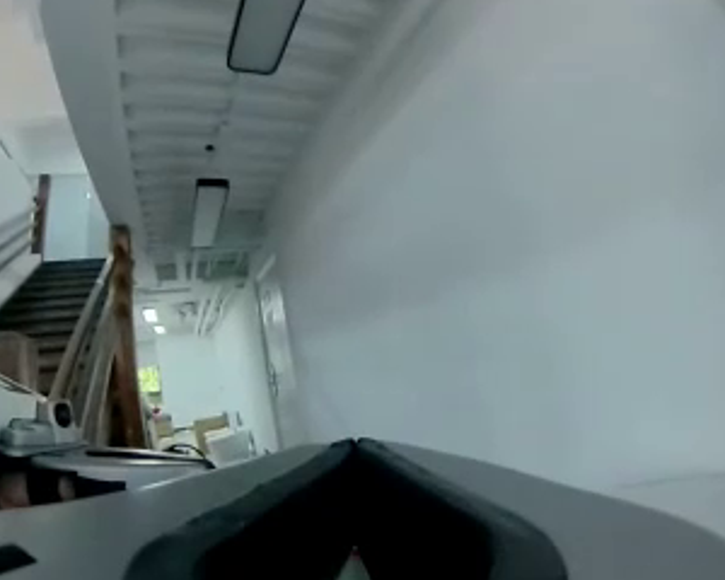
[request] Could you estimate how far point [387, 281] is from the camera (metres)?
[reply] 1.61 metres
[request] Please tell me whether point [288, 308] or point [378, 412] is farther from the camera.
[reply] Point [288, 308]
[request] Which sits further from the lens, point [180, 126] or point [368, 71]?
[reply] Point [180, 126]
[request] Depth reading at point [73, 482] (metres)?
[reply] 0.15 metres
[request] Not the pixel distance, the real one: how far is point [73, 482] from point [368, 71] (metres)?
[reply] 1.84 metres
